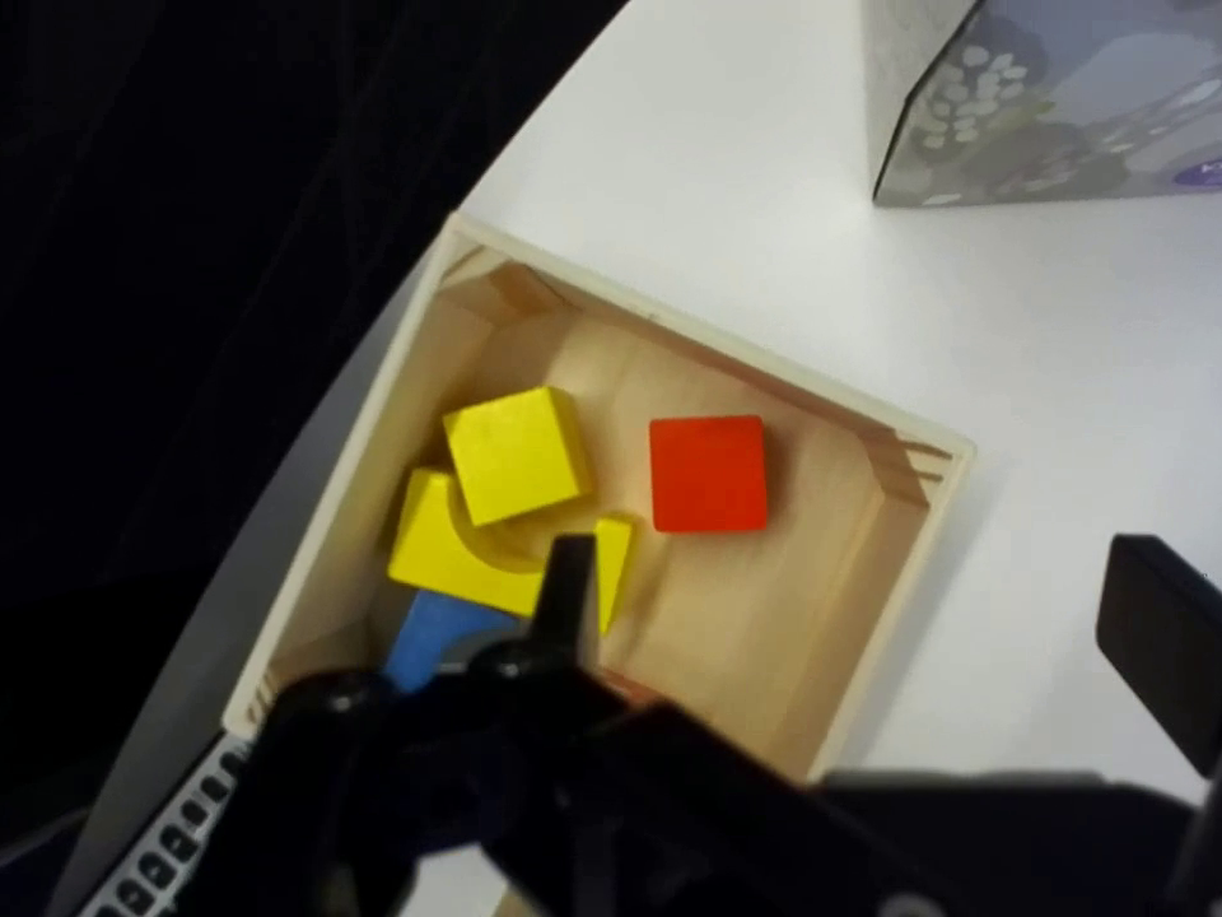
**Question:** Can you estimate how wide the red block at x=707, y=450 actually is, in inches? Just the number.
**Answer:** 1.1

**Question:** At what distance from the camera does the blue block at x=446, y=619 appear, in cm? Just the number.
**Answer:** 25.5

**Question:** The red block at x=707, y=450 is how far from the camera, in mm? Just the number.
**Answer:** 236

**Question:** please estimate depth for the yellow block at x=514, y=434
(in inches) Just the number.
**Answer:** 9.3

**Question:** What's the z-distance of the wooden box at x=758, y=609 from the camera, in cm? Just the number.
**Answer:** 26.5

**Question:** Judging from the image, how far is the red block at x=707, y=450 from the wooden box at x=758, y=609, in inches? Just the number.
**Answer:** 2.2

